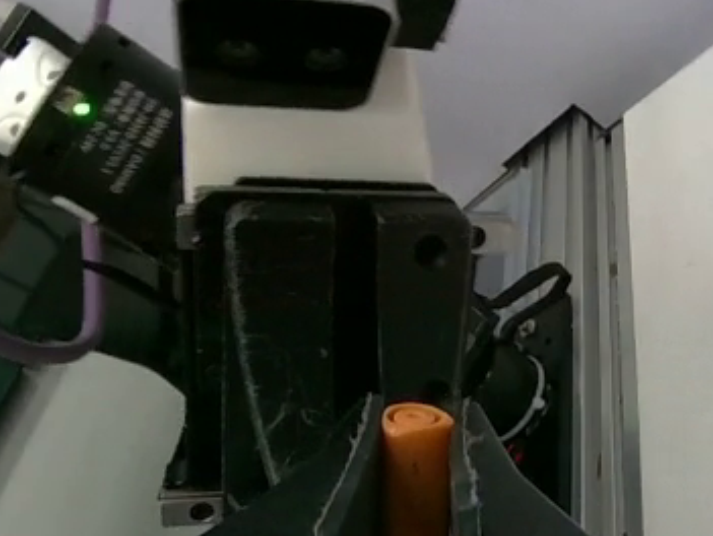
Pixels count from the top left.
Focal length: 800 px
In this picture, how far from the camera is the spot at pixel (x=575, y=29)?
[A] 389 millimeters [B] 679 millimeters [C] 128 millimeters [D] 223 millimeters
Answer:
B
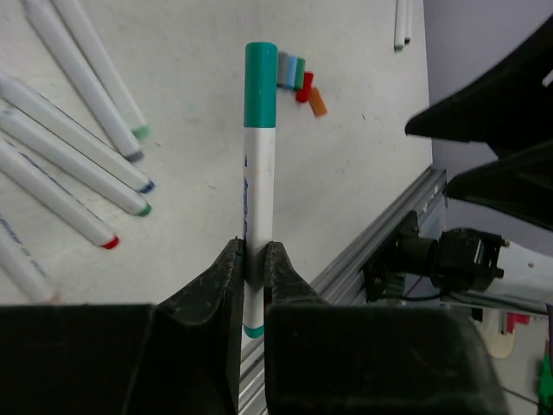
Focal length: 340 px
In this picture, how far from the camera is the spot at pixel (x=188, y=180)?
[A] 989 millimeters [B] 132 millimeters [C] 258 millimeters [D] 505 millimeters
Answer:
C
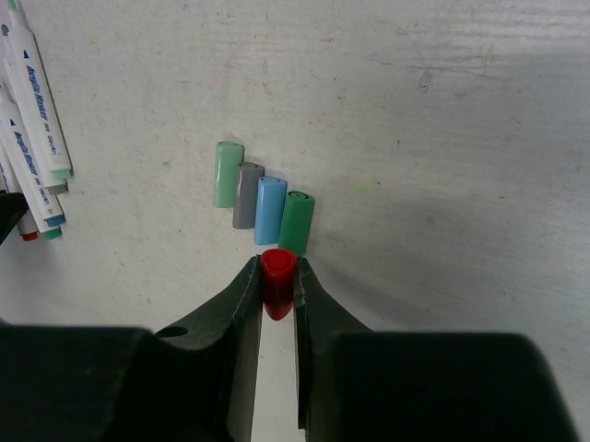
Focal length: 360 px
In this picture, how far from the camera is the spot at pixel (x=393, y=296)?
[A] 322 millimeters [B] 35 millimeters [C] 73 millimeters [D] 153 millimeters
Answer:
D
